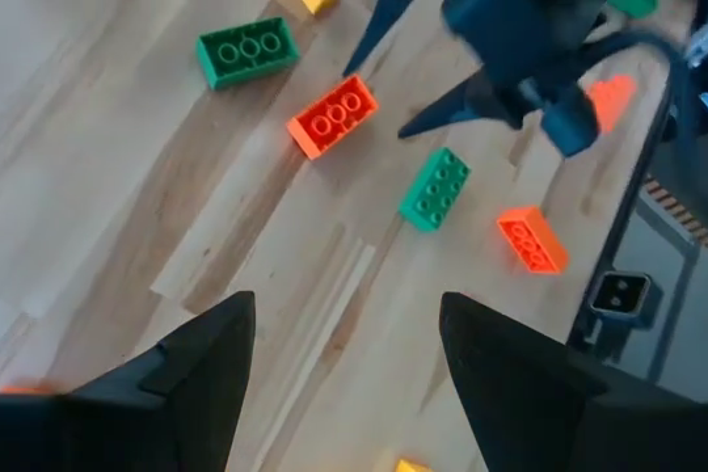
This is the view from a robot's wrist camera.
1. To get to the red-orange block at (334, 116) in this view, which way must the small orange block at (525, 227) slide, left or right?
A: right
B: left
B
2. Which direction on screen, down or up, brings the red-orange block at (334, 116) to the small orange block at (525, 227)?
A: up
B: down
B
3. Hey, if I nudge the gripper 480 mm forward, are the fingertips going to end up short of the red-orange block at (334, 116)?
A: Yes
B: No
B
